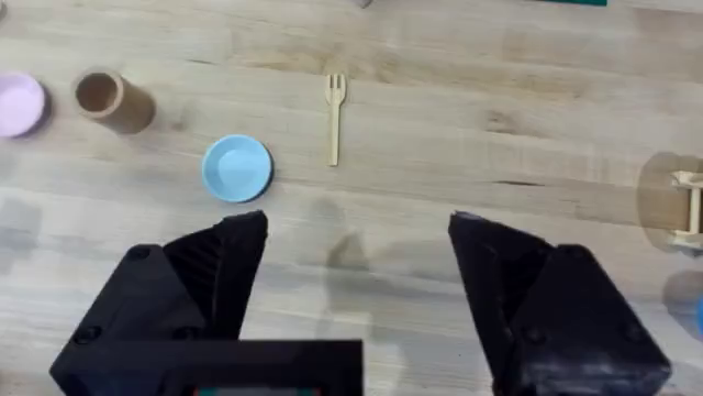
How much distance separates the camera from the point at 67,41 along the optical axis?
0.495 metres

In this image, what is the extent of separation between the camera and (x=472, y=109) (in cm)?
47.6

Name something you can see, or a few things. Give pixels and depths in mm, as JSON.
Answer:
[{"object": "tan container", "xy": [108, 98], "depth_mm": 458}, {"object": "light-blue plate", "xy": [237, 168], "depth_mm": 463}, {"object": "wooden fork", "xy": [334, 116], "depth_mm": 472}]

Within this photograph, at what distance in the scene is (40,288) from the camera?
0.453 metres

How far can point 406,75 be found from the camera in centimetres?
48.3

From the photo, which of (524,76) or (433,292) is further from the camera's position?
(524,76)

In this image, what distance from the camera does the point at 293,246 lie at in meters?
0.455

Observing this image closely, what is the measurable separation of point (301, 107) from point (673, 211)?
0.444 m

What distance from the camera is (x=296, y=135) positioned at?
1.555ft

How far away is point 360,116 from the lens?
477 mm

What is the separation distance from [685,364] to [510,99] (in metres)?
0.345

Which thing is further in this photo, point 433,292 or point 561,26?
point 561,26

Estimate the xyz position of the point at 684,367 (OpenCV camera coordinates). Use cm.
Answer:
(35.3, 18.9, 43.2)

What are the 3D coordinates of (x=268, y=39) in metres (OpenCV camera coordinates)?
(-0.107, -0.188, 0.492)

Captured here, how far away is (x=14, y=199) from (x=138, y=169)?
0.484ft

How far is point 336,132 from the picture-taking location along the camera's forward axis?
46.9 cm

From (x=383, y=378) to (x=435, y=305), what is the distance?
3.81 inches
